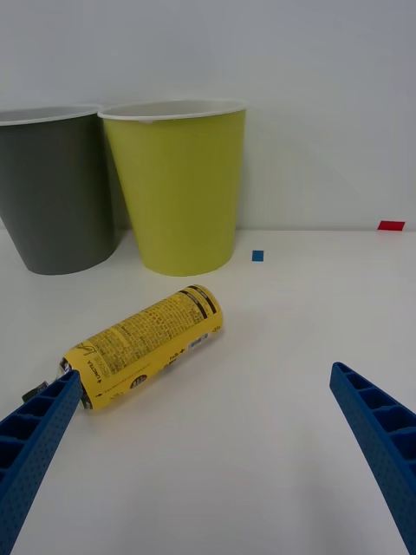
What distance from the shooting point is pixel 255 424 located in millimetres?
309

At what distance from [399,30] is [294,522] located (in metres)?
0.614

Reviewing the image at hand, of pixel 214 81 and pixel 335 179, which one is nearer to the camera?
pixel 214 81

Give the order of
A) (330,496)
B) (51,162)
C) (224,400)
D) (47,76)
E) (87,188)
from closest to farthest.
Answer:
(330,496), (224,400), (51,162), (87,188), (47,76)

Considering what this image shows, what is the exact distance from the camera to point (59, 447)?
0.297 meters

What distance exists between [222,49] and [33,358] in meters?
0.508

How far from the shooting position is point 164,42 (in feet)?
1.685

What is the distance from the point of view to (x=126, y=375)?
1.031ft

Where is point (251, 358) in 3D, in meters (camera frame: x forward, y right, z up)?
(0.379, 0.053, -0.087)

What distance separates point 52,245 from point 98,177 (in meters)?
0.125

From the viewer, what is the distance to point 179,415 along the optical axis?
32.1cm

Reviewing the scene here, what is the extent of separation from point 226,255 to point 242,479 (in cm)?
34.8

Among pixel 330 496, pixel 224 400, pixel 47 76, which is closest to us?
pixel 330 496

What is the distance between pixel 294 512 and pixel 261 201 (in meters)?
0.506

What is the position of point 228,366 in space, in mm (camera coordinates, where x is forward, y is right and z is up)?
(371, 26, -94)

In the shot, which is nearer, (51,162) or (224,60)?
(51,162)

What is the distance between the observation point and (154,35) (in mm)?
509

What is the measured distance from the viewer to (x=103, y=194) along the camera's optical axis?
53.6 centimetres

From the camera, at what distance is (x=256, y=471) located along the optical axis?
274 mm

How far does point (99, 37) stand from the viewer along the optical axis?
1.701ft

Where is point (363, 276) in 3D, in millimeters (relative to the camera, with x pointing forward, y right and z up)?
(512, 240, 6)

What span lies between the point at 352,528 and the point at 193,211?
1.223 ft

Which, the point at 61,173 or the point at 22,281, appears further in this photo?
the point at 22,281
